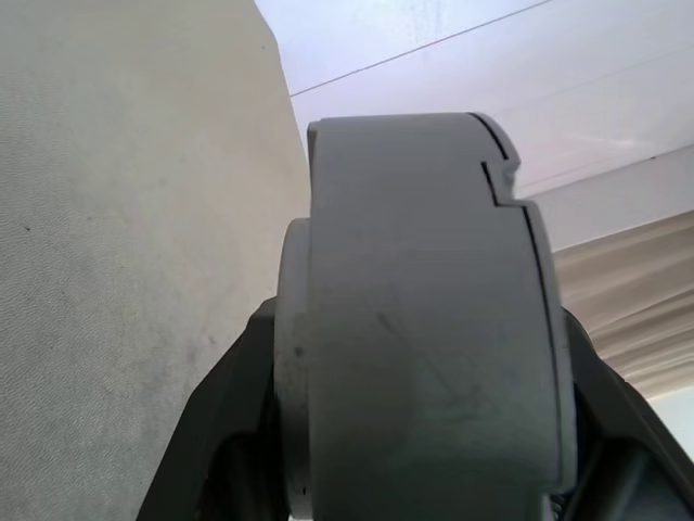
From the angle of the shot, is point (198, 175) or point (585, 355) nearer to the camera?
point (585, 355)

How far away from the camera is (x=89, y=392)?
0.160 meters

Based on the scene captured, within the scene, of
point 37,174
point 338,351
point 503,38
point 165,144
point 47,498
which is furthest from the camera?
point 503,38

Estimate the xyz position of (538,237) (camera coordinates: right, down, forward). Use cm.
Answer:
(2.8, -0.4, 6.4)

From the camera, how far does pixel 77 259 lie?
0.177 metres

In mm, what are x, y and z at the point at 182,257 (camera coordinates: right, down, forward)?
(-97, -3, 249)

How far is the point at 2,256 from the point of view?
0.477ft

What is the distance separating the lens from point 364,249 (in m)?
0.062

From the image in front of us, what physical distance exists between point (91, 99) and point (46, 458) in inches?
6.70

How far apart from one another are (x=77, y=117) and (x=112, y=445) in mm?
151

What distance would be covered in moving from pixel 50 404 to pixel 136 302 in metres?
0.066

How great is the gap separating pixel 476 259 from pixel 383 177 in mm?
19

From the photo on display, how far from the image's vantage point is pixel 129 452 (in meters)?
0.166

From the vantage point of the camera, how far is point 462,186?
2.67 inches

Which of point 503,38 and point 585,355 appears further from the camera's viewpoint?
point 503,38

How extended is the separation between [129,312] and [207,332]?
59 millimetres

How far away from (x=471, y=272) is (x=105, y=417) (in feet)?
0.528

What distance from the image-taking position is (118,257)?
0.662 feet

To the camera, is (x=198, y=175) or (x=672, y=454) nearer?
(x=672, y=454)

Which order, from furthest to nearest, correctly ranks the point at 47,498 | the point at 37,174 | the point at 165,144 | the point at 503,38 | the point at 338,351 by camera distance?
1. the point at 503,38
2. the point at 165,144
3. the point at 37,174
4. the point at 47,498
5. the point at 338,351

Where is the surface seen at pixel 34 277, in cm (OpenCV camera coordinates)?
(-11.5, 0.5, 15.4)

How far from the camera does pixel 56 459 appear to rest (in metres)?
0.139

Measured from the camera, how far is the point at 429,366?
0.058 meters
